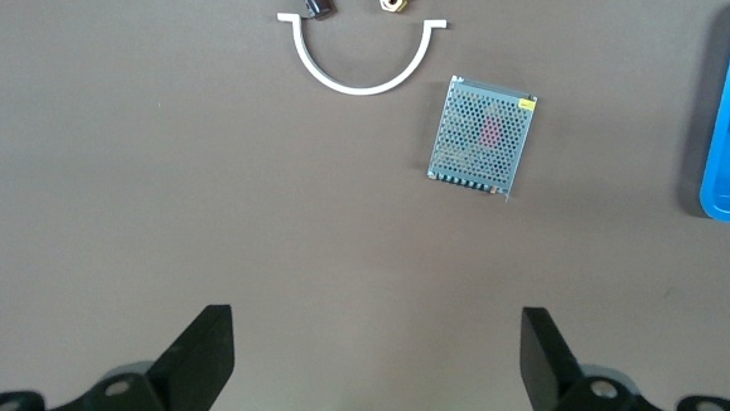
Which is it in the photo: is the perforated metal box @ (486, 119) up or down from the white curved clip? down
Does the perforated metal box @ (486, 119) come in wider than 6 cm? yep
The camera is staying still. Which way should the perforated metal box @ (486, 119) move so it's centred from side to side in the photo? left
